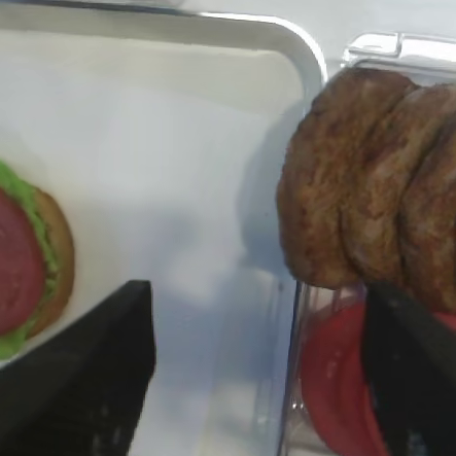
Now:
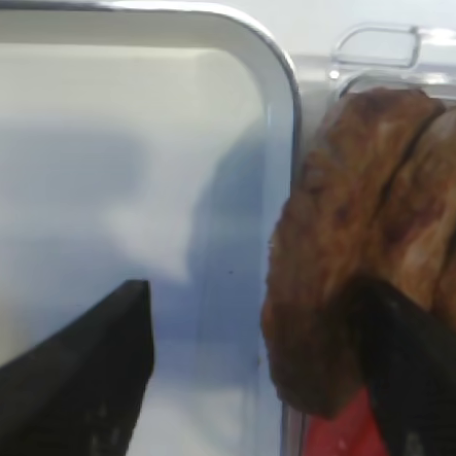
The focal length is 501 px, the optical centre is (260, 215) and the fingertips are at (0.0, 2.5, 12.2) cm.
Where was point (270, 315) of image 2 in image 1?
[282, 190]
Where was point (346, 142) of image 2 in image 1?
[340, 87]
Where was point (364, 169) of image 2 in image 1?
[349, 104]
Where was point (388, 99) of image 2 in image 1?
[376, 72]
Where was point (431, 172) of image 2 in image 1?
[401, 120]
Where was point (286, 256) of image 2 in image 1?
[295, 153]
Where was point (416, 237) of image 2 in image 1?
[385, 158]
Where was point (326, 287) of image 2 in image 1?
[318, 171]
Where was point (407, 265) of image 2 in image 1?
[376, 174]
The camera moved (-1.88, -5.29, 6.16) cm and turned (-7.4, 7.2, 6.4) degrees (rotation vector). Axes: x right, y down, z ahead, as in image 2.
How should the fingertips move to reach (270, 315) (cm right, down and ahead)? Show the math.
Same point in image 1: (282, 190)
Lens distortion: small
With the camera's turn undone = (282, 190) rotated by (7.4, -7.2, -6.4) degrees = (212, 125)
Shift in y = 125 - 315 = -190 px
Pixels from centre = 125 - 215 = -90 px
Depth = (focal length * move down - pixels from centre * move ahead) / shift = (501 * (-5.29) - (-90) * 6.16) / (-190) = (-2650.29 - (-554.4)) / (-190) = -2095.89 / (-190) = 11.0 cm
Right of the camera = (x - centre x) * depth / focal length = (270 - 260) * 11.0 / 501 = 0.2 cm
Down from the camera = (y - centre y) * depth / focal length = (315 - 215) * 11.0 / 501 = 2.2 cm
From the fingertips = (right, down, depth) - fingertips = (0.2, 2.2, 11.0) - (0.0, 2.5, 12.2) = (0.2, -0.3, -1.2) cm
If I closed now, would that point be between the fingertips? yes
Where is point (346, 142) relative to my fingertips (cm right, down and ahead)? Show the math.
Same point in image 1: (340, 87)
Lens distortion: small
With the camera's turn undone = (340, 87) rotated by (7.4, -7.2, -6.4) degrees = (260, 12)
Shift in y = 12 - 142 = -130 px
Pixels from centre = 12 - 215 = -203 px
Depth = (focal length * move down - pixels from centre * move ahead) / shift = (501 * (-5.29) - (-203) * 6.16) / (-130) = (-2650.29 - (-1250.48)) / (-130) = -1399.81 / (-130) = 10.8 cm
Right of the camera = (x - centre x) * depth / focal length = (346 - 260) * 10.8 / 501 = 1.9 cm
Down from the camera = (y - centre y) * depth / focal length = (142 - 215) * 10.8 / 501 = -1.6 cm
From the fingertips = (right, down, depth) - fingertips = (1.9, -1.6, 10.8) - (0.0, 2.5, 12.2) = (1.9, -4.1, -1.4) cm
If I closed now, would that point be between the fingertips? no
